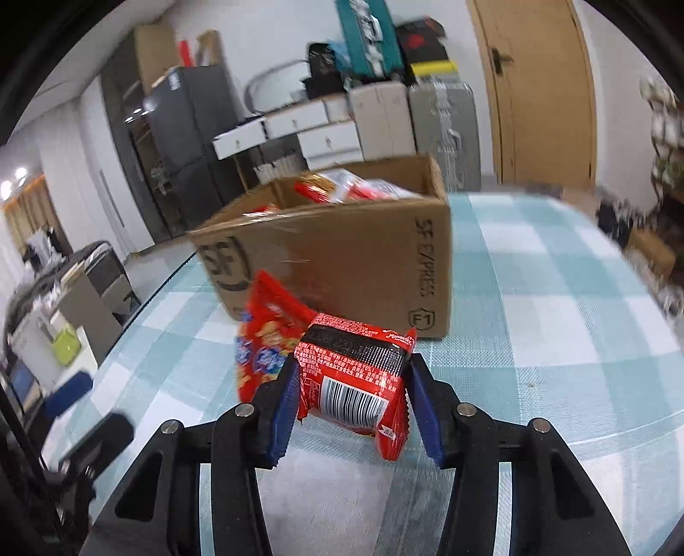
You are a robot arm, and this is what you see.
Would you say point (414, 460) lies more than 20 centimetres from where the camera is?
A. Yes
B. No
B
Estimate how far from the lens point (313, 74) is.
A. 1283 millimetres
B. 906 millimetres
A
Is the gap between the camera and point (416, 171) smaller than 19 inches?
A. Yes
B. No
A
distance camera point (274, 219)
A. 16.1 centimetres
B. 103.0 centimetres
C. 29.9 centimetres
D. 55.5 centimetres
A
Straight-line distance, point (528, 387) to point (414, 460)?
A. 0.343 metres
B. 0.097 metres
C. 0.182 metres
B
